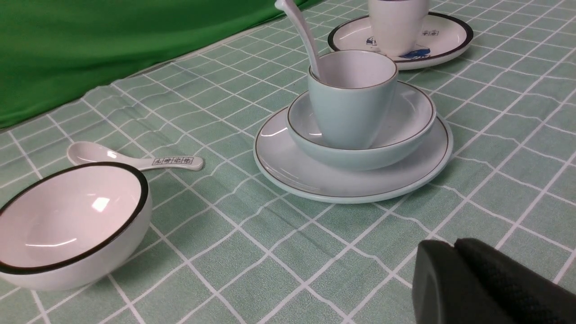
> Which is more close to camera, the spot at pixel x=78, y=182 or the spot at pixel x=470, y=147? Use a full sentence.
The spot at pixel x=78, y=182 and the spot at pixel x=470, y=147 differ in depth, and the closer of them is the spot at pixel x=78, y=182.
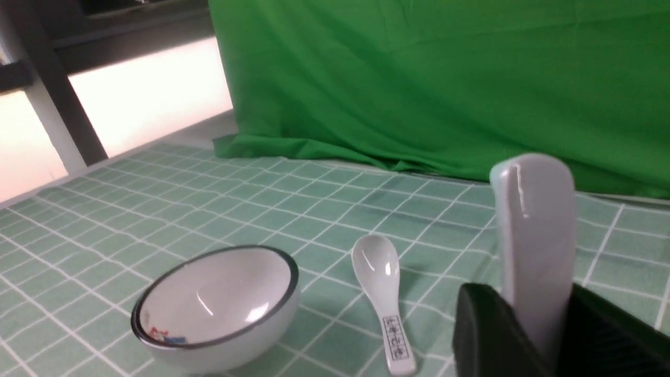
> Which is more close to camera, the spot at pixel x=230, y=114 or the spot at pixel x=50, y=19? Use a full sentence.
The spot at pixel x=230, y=114 and the spot at pixel x=50, y=19 differ in depth, and the closer of them is the spot at pixel x=230, y=114.
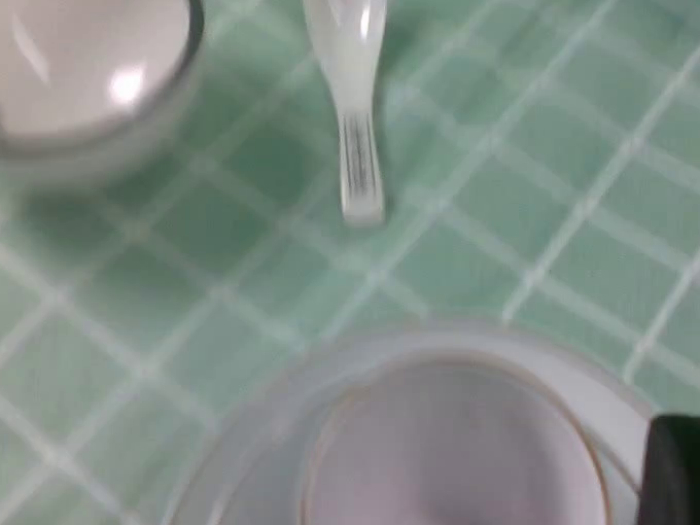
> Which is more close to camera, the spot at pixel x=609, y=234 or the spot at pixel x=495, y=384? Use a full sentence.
The spot at pixel x=609, y=234 and the spot at pixel x=495, y=384 differ in depth, and the closer of them is the spot at pixel x=495, y=384.
